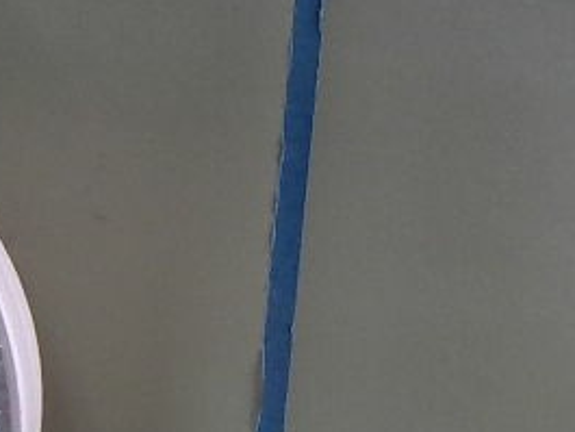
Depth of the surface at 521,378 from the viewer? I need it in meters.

0.336 m

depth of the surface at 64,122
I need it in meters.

0.343 m

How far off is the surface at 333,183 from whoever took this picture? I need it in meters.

0.338 m

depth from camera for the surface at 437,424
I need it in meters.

0.339 m

